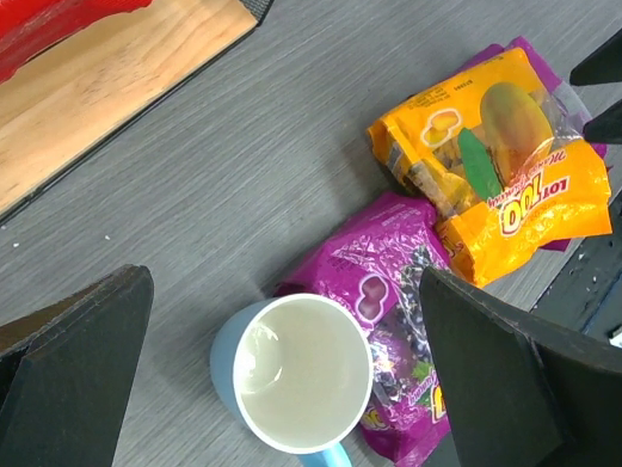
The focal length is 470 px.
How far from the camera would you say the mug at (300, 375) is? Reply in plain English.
The camera sees the mug at (300, 375) at a depth of 0.317 m.
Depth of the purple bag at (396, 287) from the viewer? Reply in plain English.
The purple bag at (396, 287) lies at roughly 0.331 m from the camera.
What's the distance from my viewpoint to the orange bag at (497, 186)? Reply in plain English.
Seen from the camera, the orange bag at (497, 186) lies at a depth of 0.343 m.
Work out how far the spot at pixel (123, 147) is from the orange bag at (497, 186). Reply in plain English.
The distance from the spot at pixel (123, 147) to the orange bag at (497, 186) is 0.273 m.
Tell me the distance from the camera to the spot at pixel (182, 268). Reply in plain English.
The camera sees the spot at pixel (182, 268) at a depth of 0.336 m.
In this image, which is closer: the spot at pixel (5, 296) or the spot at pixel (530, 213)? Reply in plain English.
Between the spot at pixel (5, 296) and the spot at pixel (530, 213), the one that comes first in depth is the spot at pixel (5, 296).
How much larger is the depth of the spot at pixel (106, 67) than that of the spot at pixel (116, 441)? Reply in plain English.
The distance from the camera to the spot at pixel (106, 67) exceeds that to the spot at pixel (116, 441) by 0.201 m.
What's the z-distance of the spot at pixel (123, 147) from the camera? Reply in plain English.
Measured from the camera, the spot at pixel (123, 147) is 0.333 m away.
